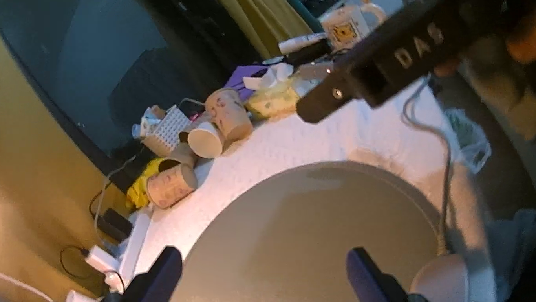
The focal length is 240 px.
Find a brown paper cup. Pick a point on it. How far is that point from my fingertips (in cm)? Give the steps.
Where the fingertips would meet: at (262, 249), depth ≈ 13.1 cm
Brown paper cup: at (171, 185), depth ≈ 41.1 cm
Forward = object depth − fingertip depth = 41.1 − 13.1 = 28.0 cm
Right of the fingertips ≈ -16.5 cm
Down from the fingertips ≈ -3.8 cm
Straight-line distance = √(forward² + right² + down²) = √(28.0² + (-16.5)² + (-3.8)²) = 32.7 cm
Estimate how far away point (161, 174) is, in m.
0.423
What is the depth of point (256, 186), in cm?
32.3
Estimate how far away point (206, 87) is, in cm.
109.1
